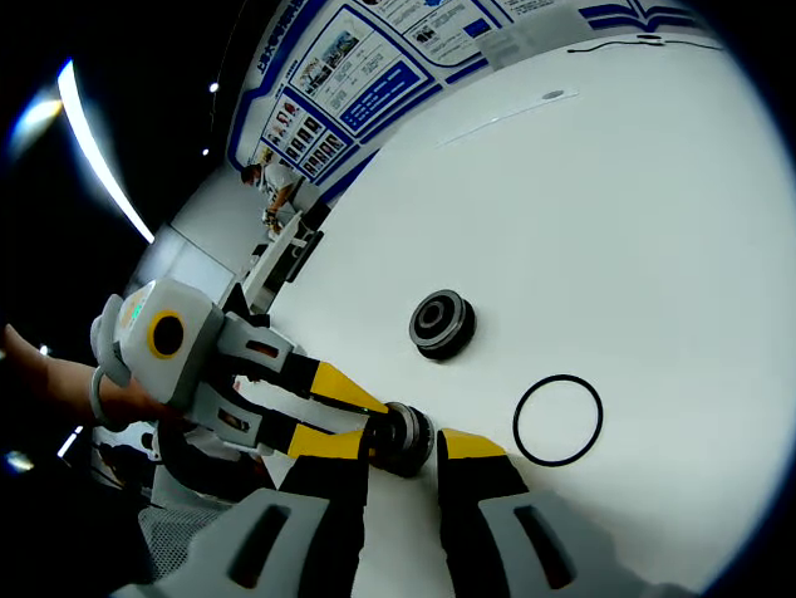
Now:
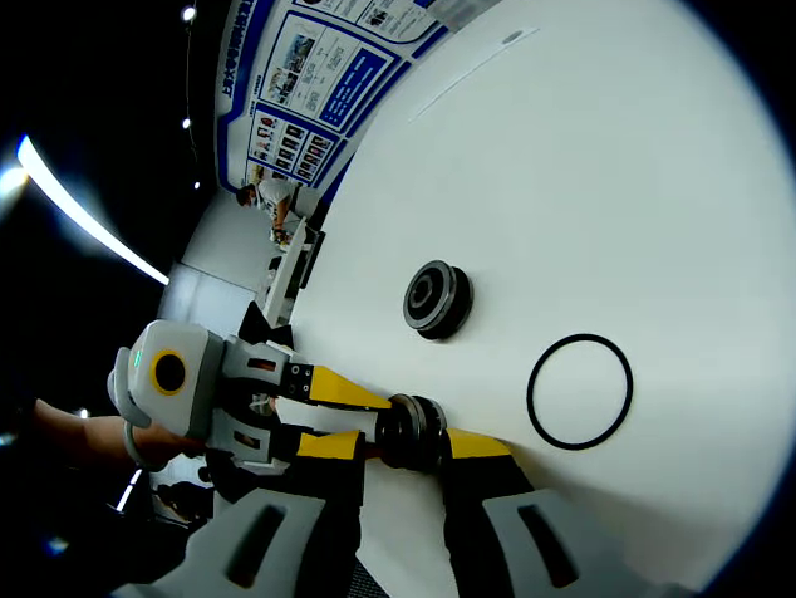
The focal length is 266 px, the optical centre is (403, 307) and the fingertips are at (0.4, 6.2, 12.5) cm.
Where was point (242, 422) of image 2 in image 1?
[230, 401]
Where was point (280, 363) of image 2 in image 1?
[284, 351]
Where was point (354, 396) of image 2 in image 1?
[355, 396]
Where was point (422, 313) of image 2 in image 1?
[429, 334]
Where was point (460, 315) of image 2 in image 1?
[462, 342]
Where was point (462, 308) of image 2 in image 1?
[465, 336]
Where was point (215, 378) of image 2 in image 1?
[207, 351]
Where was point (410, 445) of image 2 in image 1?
[401, 450]
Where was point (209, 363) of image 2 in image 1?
[206, 335]
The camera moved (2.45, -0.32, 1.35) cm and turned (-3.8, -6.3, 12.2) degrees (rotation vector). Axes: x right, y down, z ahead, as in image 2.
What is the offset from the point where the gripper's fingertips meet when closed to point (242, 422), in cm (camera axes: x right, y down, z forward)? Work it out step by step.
In image 1: (230, 401)
Lens distortion: too large to triangulate
Depth ≈ 13.2 cm
Right of the camera ≈ -9.9 cm
Down from the camera ≈ 7.1 cm
From the fingertips = (right, down, depth) - fingertips = (-9.9, 7.1, 13.2) - (0.4, 6.2, 12.5) = (-10.3, 0.9, 0.7) cm
Between the fingers? no
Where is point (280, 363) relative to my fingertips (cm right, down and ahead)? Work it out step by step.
In image 1: (284, 351)
Lens distortion: small
With the camera's turn undone = (284, 351) rotated by (3.8, 6.3, -12.2) degrees = (328, 352)
Parallax in x = 328 - 280 = 48 px
Pixels from centre = 328 - 403 = -75 px
Depth = (focal length × move right - pixels from centre × move ahead) / parallax = (266 × 2.45 - (-75) × 1.35) / 48 = (651.7 - (-101.25)) / 48 = 752.95 / 48 = 15.7 cm
Right of the camera ≈ -7.9 cm
Down from the camera ≈ 3.6 cm
From the fingertips = (right, down, depth) - fingertips = (-7.9, 3.6, 15.7) - (0.4, 6.2, 12.5) = (-8.3, -2.6, 3.2) cm
Between the fingers? no
